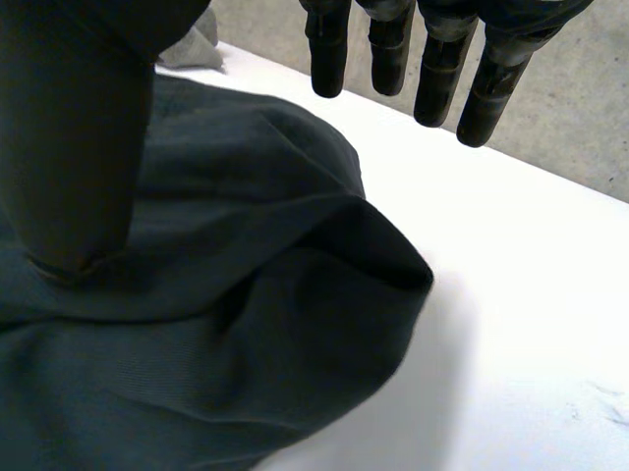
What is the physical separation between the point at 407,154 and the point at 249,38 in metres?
0.435

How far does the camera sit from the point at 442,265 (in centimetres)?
25.7

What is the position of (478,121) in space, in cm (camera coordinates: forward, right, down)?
(13.0, 5.6, -3.8)

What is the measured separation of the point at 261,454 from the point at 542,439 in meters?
0.121

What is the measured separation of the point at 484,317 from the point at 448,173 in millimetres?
219

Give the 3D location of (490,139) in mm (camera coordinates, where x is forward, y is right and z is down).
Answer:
(526, 246, -127)

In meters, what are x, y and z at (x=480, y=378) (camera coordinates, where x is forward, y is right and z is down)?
(0.184, 0.081, 0.070)

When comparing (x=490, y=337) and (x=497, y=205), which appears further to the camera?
(x=497, y=205)

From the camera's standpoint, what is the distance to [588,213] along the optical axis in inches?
15.89

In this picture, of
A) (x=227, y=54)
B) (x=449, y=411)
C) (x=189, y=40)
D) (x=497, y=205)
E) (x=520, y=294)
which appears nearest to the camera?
(x=449, y=411)

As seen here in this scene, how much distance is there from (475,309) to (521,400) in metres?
0.058

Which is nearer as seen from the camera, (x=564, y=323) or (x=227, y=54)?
(x=564, y=323)

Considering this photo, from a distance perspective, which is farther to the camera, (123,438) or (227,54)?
(227,54)

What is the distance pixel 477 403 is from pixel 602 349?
0.107m

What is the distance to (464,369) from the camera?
18.7cm

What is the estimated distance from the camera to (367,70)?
593mm

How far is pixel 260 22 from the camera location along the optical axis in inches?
26.33

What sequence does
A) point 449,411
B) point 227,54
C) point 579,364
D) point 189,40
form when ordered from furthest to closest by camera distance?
point 227,54, point 189,40, point 579,364, point 449,411

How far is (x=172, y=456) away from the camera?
11.2 cm

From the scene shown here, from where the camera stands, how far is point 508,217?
1.138 ft

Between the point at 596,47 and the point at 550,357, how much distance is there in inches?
15.86

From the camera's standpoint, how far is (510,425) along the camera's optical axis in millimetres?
166

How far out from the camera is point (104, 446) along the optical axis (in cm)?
10.9
